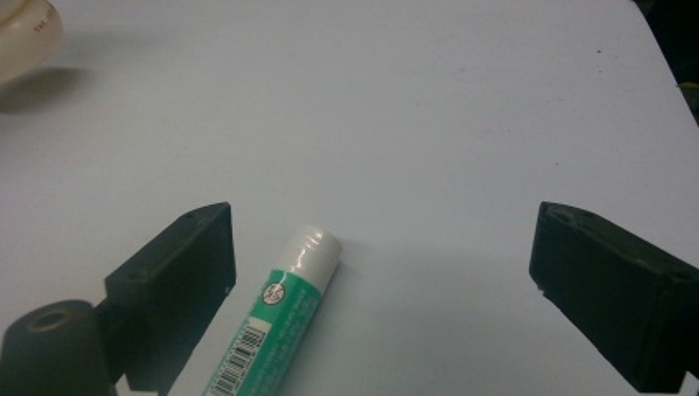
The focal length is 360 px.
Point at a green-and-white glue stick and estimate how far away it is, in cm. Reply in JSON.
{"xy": [253, 367], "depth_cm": 13.2}
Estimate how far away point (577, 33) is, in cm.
27.9
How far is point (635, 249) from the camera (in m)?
0.069
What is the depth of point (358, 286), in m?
0.171
